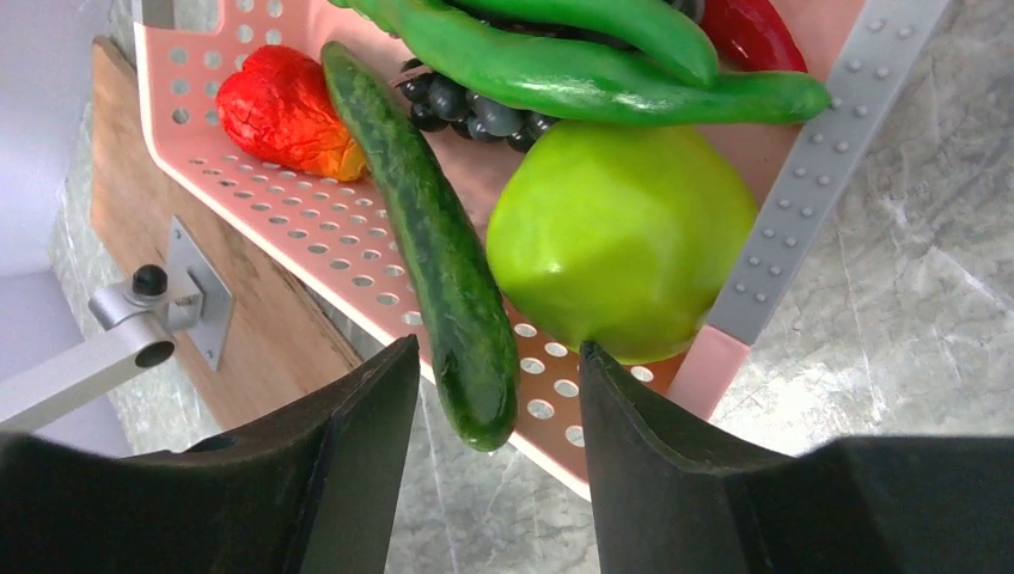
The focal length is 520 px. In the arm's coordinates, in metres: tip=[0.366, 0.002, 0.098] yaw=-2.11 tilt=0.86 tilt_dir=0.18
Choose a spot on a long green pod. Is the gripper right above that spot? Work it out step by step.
Long green pod: at (419, 227)
Where the gripper would land: (496, 349)
Offset right in the image: about -0.041 m
Offset up in the image: about 0.030 m
Image right, in the arm's axes = (cos(yaw), sin(yaw)) = (cos(-2.11), sin(-2.11)) = (-0.513, -0.858)
Image up, in the arm's axes = (-sin(yaw), cos(yaw)) = (0.858, -0.513)
Move = offset right * image right + offset up * image up = -0.041 * (-0.513, -0.858) + 0.030 * (0.858, -0.513) = (0.047, 0.020) m
Goal = tip + move = (0.366, 0.002) + (0.047, 0.020) = (0.413, 0.022) m
Length of the move = sqrt(0.047^2 + 0.020^2) = 0.051 m
Lined up (within 0.02 m)? 0.051 >= 0.02, so no
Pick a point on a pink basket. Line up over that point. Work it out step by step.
Pink basket: at (299, 227)
Where the gripper would land: (496, 349)
Offset right in the image: about -0.125 m
Offset up in the image: about 0.022 m
Image right, in the arm's axes = (cos(yaw), sin(yaw)) = (cos(-2.11), sin(-2.11)) = (-0.513, -0.858)
Image up, in the arm's axes = (-sin(yaw), cos(yaw)) = (0.858, -0.513)
Move = offset right * image right + offset up * image up = -0.125 * (-0.513, -0.858) + 0.022 * (0.858, -0.513) = (0.083, 0.096) m
Goal = tip + move = (0.366, 0.002) + (0.083, 0.096) = (0.449, 0.098) m
Length of the move = sqrt(0.083^2 + 0.096^2) = 0.127 m
Lined up before the move (within 0.02 m)? 0.127 >= 0.02, so no
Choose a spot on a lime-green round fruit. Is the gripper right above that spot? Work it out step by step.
Lime-green round fruit: at (616, 233)
Where the gripper would land: (496, 349)
Offset right in the image: about 0.031 m
Offset up in the image: about 0.035 m
Image right, in the arm's axes = (cos(yaw), sin(yaw)) = (cos(-2.11), sin(-2.11)) = (-0.513, -0.858)
Image up, in the arm's axes = (-sin(yaw), cos(yaw)) = (0.858, -0.513)
Move = offset right * image right + offset up * image up = 0.031 * (-0.513, -0.858) + 0.035 * (0.858, -0.513) = (0.014, -0.045) m
Goal = tip + move = (0.366, 0.002) + (0.014, -0.045) = (0.380, -0.043) m
Length of the move = sqrt(0.014^2 + (-0.045)^2) = 0.047 m
Lined up (within 0.02 m)? 0.047 >= 0.02, so no
